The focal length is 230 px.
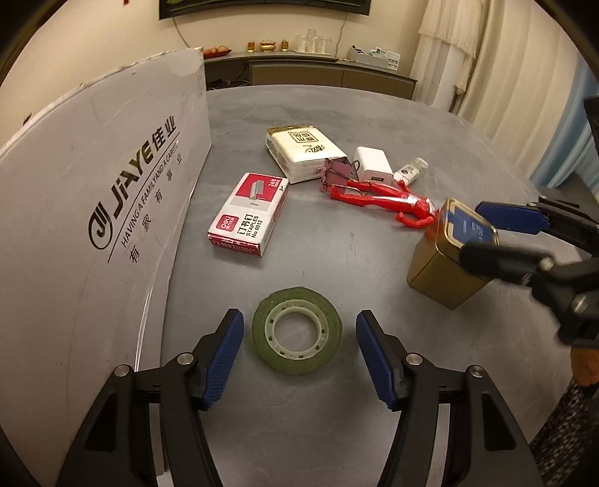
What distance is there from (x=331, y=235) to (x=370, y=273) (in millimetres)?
40

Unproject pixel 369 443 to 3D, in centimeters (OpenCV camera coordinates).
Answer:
(3.8, 10.3, 8.8)

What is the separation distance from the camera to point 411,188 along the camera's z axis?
8.43 inches

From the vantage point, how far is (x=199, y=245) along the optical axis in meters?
0.154

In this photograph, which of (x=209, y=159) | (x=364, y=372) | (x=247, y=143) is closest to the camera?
(x=364, y=372)

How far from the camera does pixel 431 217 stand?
0.568 ft

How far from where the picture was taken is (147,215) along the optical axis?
10.0 cm

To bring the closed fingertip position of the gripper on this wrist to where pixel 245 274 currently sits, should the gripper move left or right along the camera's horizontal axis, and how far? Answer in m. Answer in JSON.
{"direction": "left", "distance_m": 0.034}

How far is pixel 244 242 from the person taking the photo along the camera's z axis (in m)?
0.141

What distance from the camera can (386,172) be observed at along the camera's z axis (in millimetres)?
190

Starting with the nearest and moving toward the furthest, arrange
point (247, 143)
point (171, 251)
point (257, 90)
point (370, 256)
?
point (171, 251) < point (370, 256) < point (247, 143) < point (257, 90)

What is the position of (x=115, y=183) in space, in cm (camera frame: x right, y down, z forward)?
(-7.6, -2.9, 7.0)

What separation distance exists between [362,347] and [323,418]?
0.145ft

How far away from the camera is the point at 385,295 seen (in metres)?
0.142

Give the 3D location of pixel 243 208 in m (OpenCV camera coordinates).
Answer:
(-0.039, -0.032, 0.155)

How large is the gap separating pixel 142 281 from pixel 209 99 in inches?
16.69

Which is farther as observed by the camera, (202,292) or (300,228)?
(300,228)

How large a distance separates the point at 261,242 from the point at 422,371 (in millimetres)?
115

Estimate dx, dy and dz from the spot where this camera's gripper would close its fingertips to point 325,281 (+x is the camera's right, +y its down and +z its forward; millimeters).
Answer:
(17, -17, 15)

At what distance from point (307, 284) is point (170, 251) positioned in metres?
0.091

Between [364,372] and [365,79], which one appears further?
[365,79]

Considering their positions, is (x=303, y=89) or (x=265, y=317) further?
(x=303, y=89)

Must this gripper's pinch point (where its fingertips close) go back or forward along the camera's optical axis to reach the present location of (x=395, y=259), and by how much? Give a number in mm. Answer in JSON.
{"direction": "forward", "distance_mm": 29}

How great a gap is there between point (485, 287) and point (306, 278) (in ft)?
0.518

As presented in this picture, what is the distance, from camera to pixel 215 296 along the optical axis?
0.134m

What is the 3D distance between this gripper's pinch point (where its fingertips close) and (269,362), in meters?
0.034

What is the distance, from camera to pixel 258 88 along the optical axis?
396mm
